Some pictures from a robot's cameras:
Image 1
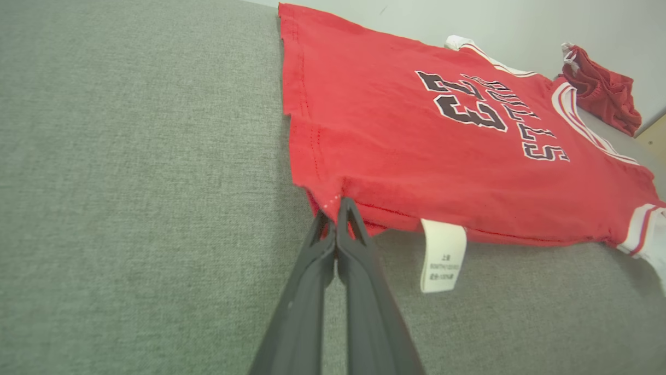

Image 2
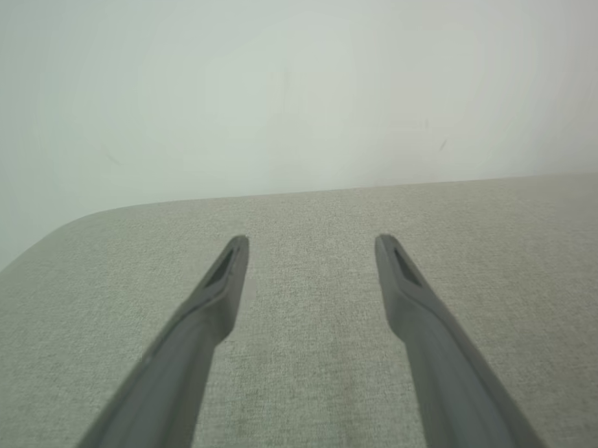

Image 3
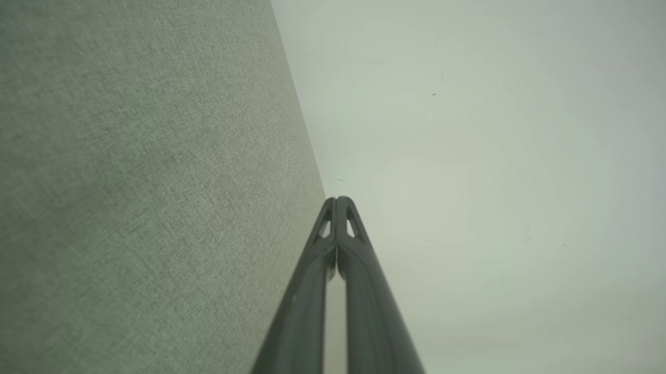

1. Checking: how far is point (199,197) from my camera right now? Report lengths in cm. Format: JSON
{"estimate_cm": 19}
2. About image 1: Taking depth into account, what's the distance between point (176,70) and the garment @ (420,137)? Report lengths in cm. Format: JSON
{"estimate_cm": 20}
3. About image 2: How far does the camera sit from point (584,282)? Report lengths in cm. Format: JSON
{"estimate_cm": 23}
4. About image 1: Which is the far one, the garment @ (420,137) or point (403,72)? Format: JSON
{"estimate": "point (403,72)"}
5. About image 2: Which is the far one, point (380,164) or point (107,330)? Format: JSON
{"estimate": "point (380,164)"}
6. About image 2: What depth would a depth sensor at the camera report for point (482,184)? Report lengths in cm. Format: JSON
{"estimate_cm": 41}
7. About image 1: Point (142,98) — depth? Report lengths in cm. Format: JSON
{"estimate_cm": 17}
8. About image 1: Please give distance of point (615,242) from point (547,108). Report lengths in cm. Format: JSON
{"estimate_cm": 22}
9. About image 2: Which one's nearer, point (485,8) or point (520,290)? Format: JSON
{"estimate": "point (520,290)"}
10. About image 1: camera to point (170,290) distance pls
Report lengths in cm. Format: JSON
{"estimate_cm": 12}
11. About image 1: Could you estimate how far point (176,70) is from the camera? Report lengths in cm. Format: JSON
{"estimate_cm": 19}
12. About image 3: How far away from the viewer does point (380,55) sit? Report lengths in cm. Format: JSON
{"estimate_cm": 45}
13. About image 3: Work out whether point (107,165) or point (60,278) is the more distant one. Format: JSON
{"estimate": "point (107,165)"}
